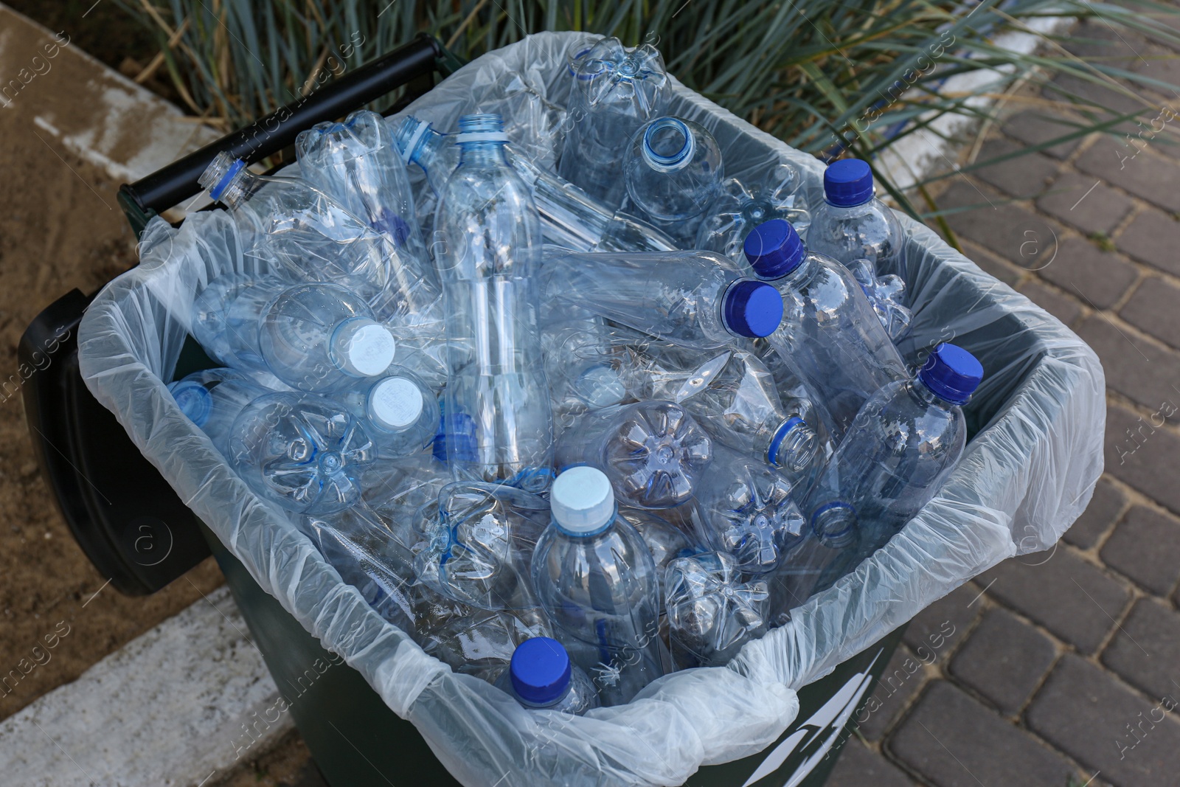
Estimate the real-world distance between the point at <759, 565> and the black plastic handle bar at <285, 125>.
~18.7 inches.
What's the range from the camera to the black plastic handle bar?
~37.4 inches.
Quick check: how far is the point at <791, 376> from the point at <627, 576>?
~8.8 inches.
